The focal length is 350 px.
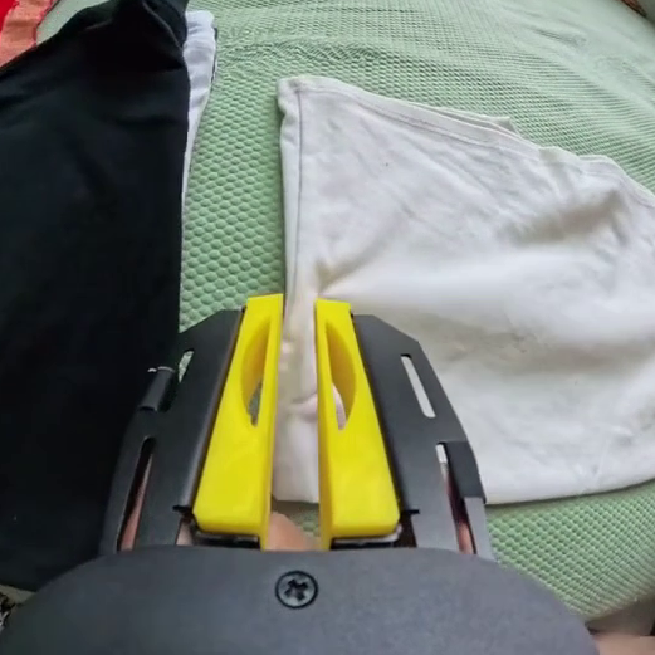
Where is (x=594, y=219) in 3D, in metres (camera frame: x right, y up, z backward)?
(0.253, 0.099, -0.271)

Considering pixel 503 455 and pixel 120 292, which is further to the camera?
pixel 503 455

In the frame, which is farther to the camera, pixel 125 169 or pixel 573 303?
pixel 573 303

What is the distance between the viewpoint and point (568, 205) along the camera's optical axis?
263 millimetres

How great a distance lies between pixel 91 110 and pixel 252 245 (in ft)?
0.443

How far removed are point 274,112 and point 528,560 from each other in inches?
15.37

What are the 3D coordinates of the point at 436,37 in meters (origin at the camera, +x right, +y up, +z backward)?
(0.127, 0.319, -0.302)

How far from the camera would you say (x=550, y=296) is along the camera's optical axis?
0.253 metres

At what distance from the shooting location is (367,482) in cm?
7.0

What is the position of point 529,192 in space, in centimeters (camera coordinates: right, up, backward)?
(17.7, 11.5, -26.6)

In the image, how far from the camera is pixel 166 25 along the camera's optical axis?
0.472ft

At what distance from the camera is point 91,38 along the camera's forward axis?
155 mm

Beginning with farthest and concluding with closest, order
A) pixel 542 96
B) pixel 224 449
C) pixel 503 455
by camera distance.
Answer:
pixel 542 96 → pixel 503 455 → pixel 224 449

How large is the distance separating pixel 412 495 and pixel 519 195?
287 millimetres

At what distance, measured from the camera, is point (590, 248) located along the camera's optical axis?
269 mm

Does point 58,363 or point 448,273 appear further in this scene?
point 448,273

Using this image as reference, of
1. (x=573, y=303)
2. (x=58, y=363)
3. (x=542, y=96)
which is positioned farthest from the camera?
(x=542, y=96)

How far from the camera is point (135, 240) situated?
0.158 m

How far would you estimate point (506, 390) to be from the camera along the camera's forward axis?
0.767ft

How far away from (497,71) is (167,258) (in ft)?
1.284

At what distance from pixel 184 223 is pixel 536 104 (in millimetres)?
377

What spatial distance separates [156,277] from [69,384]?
75 mm

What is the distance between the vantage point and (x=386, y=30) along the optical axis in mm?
290
